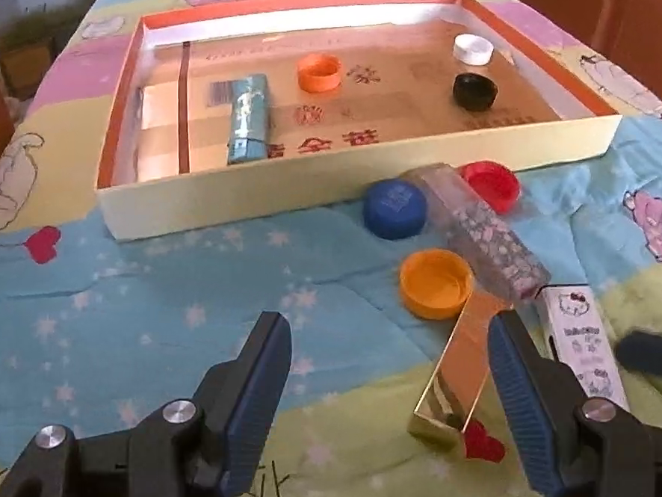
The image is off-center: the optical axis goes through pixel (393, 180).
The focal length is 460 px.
How is the teal tube positioned relative to the camera? Give its x, y, z in millimeters, where the axes are x forward, y left, z up.
Answer:
247, 82, 47
